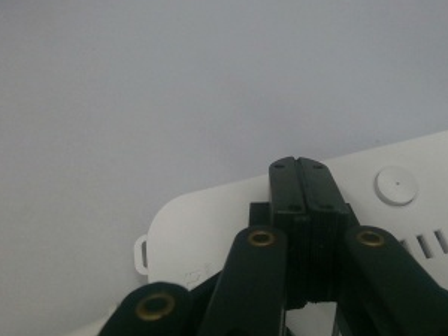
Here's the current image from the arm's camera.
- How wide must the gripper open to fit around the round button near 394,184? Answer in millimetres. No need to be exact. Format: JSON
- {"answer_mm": 14}
